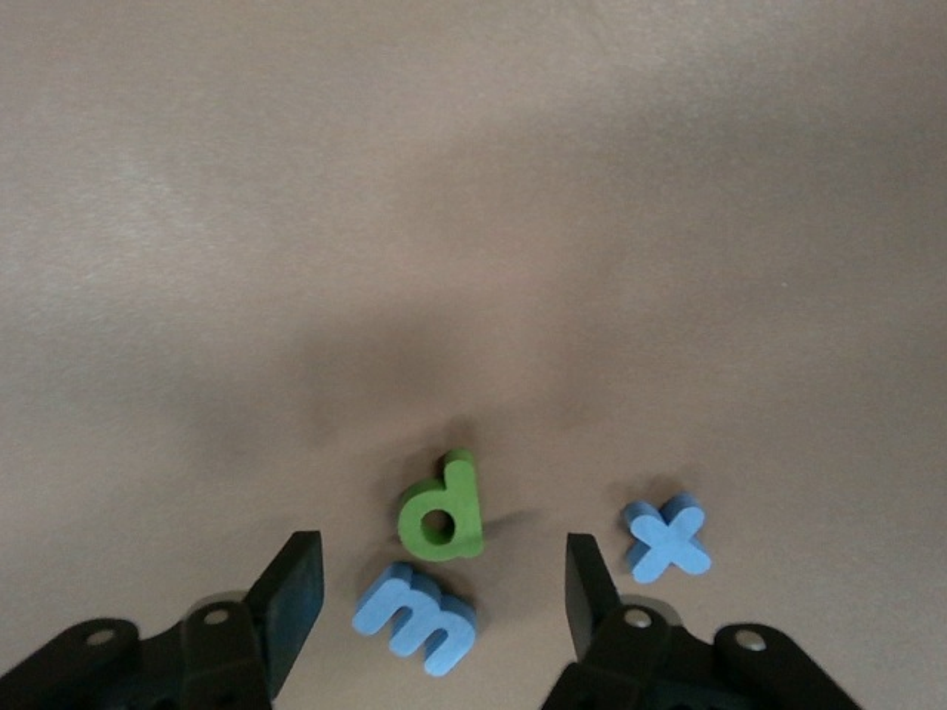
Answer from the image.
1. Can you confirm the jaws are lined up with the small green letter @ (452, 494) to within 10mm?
No.
